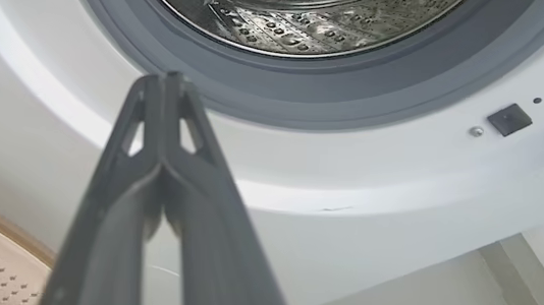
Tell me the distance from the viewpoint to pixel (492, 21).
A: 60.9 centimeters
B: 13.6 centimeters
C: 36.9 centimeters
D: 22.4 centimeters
C
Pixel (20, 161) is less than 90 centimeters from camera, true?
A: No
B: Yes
B
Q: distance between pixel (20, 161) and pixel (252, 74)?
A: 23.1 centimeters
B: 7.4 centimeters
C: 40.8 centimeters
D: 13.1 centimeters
A
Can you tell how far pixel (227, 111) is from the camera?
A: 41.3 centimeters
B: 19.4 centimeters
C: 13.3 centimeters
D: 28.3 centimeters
A
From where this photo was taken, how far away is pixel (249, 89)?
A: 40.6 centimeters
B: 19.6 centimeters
A
